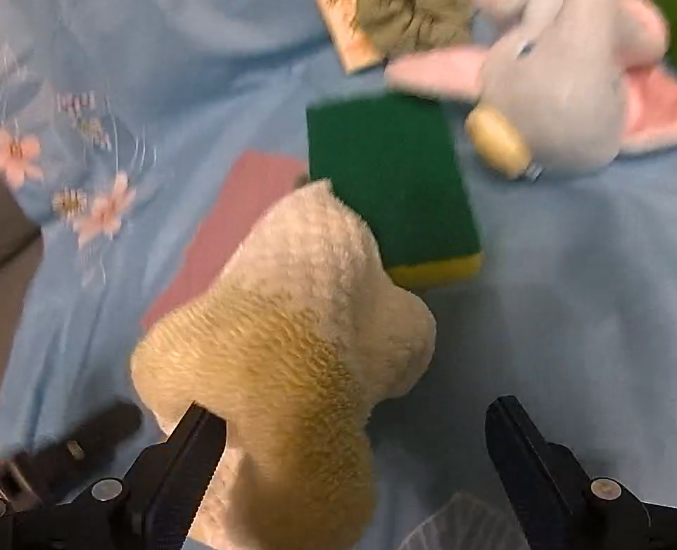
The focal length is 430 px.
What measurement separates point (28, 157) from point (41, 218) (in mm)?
87

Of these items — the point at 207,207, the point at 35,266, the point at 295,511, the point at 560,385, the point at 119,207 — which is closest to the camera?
the point at 295,511

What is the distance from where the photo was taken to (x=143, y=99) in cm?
39.0

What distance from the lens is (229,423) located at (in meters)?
0.10

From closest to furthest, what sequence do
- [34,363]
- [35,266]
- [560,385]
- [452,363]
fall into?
[560,385] → [452,363] → [34,363] → [35,266]

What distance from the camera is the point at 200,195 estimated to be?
321 millimetres

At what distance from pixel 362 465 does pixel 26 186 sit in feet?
1.86

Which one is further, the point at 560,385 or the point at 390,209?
the point at 390,209

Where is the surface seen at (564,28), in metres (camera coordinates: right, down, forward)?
(0.073, -0.082, 0.112)

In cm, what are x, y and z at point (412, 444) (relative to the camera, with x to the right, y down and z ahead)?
(2.6, 6.1, 14.6)

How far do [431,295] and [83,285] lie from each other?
14.27 inches

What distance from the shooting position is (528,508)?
0.08 meters

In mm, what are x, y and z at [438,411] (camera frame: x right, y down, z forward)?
(35, 49, 147)

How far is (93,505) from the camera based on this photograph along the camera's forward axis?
0.06 meters

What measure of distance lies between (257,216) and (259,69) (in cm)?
18.1

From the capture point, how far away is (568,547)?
5.9 cm

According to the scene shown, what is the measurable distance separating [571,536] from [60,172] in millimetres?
587

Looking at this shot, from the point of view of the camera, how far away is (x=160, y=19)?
12.35 inches

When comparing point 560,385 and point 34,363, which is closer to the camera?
point 560,385

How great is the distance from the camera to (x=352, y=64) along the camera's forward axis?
0.942 feet

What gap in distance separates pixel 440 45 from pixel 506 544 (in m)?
0.26

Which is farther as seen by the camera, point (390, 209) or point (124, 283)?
point (124, 283)

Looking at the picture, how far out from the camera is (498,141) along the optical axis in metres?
0.14
